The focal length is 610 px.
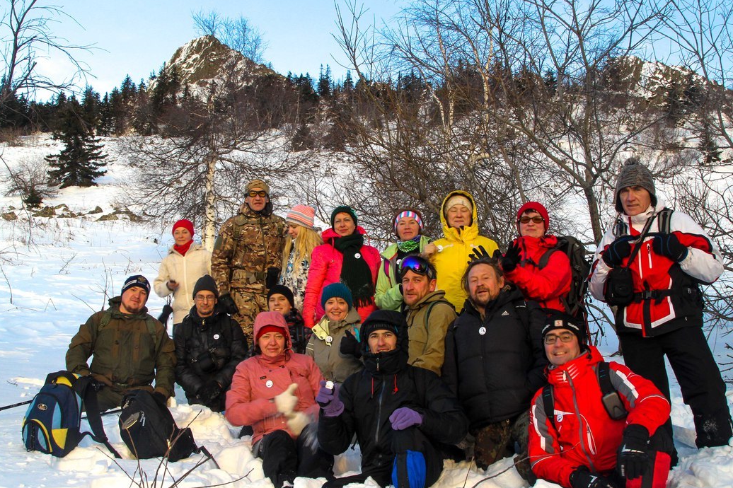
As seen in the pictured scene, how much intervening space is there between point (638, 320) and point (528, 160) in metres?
3.42

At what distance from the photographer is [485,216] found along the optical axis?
6.76 meters

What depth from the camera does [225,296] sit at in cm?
571

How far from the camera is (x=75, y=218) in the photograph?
22.9 meters

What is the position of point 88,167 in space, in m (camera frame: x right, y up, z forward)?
(-13.92, 3.80, 30.40)

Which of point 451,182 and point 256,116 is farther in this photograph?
point 256,116

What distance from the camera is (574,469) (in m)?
3.09

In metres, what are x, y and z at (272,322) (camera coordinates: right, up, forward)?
(-0.70, -0.58, 4.48)

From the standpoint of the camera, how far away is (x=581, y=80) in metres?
6.22

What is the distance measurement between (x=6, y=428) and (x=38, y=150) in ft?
114

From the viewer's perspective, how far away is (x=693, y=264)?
3.54 m

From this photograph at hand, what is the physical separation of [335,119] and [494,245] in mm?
3249

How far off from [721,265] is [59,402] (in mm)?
4016

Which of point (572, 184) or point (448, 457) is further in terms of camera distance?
point (572, 184)

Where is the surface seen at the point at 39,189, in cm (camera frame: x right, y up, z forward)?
(-1371, 229, 2546)

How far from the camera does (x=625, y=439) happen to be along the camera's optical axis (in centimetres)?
295

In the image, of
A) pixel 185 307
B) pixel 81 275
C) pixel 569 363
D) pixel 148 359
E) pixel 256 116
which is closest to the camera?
pixel 569 363

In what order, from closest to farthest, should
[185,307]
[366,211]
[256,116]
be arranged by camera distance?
[185,307] → [366,211] → [256,116]

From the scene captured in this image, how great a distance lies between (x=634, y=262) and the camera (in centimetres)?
376

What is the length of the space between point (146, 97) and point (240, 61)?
3.33m

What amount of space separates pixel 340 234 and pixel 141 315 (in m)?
1.83

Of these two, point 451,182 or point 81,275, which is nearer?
point 451,182

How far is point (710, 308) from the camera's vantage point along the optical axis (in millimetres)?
6022
